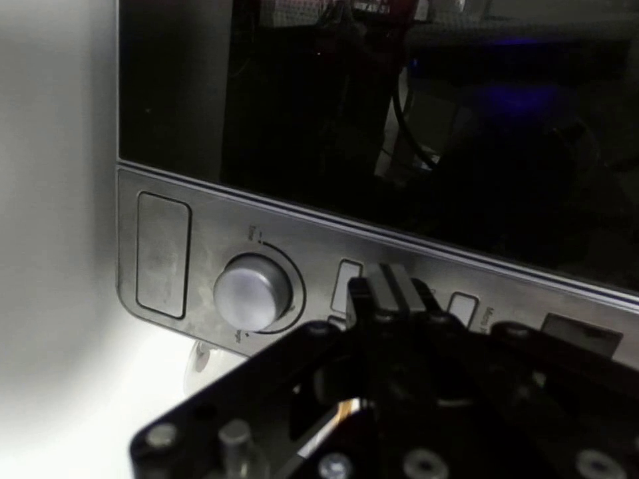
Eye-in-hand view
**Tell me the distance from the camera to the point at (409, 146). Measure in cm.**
about 17.2 cm

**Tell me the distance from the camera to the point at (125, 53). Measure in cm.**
about 19.2 cm

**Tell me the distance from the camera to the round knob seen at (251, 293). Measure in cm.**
about 20.2 cm

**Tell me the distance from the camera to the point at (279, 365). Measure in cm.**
about 10.6 cm

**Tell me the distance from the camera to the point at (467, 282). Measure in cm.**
about 18.0 cm

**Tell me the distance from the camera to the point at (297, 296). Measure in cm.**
about 20.7 cm

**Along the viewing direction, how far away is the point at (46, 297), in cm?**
about 21.3 cm

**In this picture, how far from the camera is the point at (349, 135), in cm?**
about 17.7 cm

